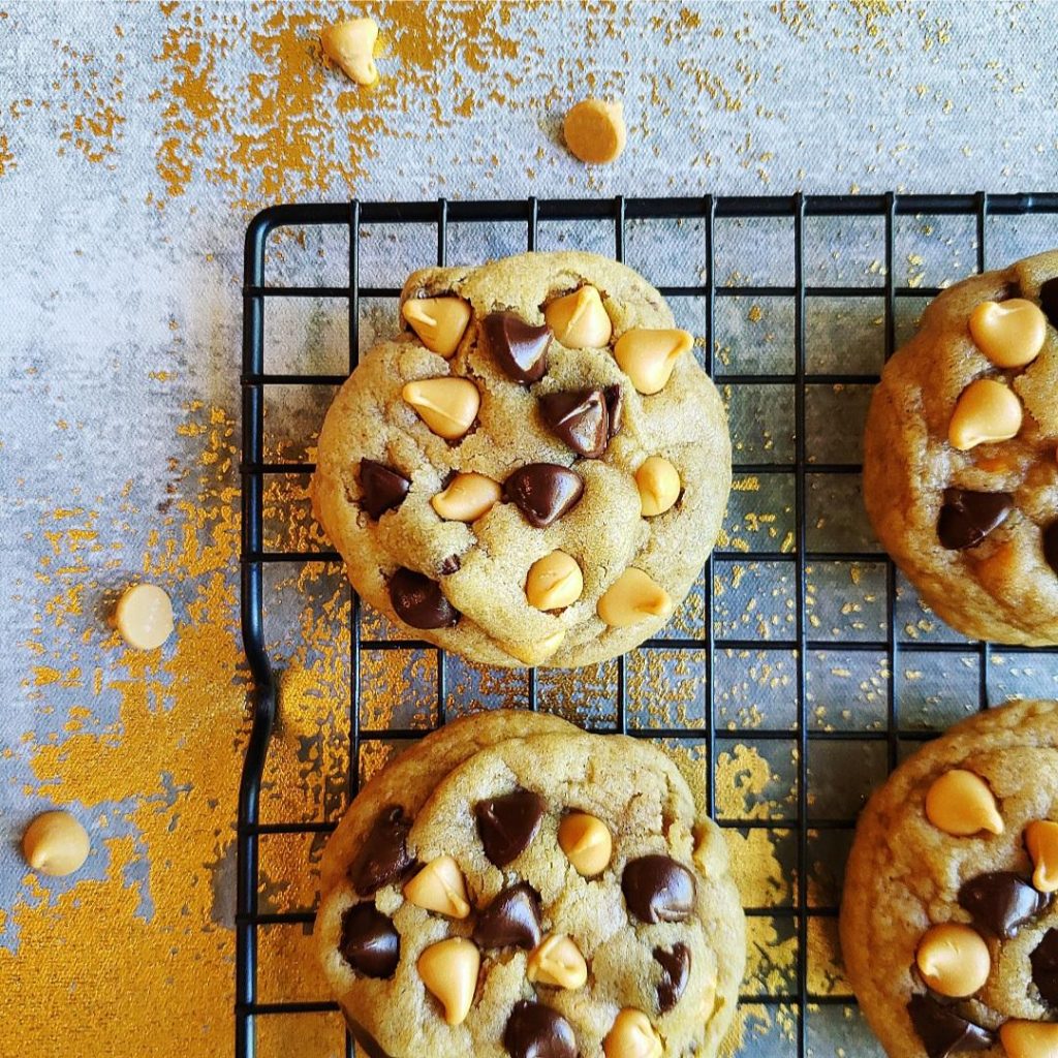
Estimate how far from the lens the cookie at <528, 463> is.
Approximately 23 cm
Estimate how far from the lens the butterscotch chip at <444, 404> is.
Approximately 23 cm
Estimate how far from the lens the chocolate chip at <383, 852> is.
Approximately 23 cm
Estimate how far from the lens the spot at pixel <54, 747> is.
Approximately 28 cm
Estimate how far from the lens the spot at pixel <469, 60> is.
Approximately 28 cm
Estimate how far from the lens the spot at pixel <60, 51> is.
Approximately 28 cm
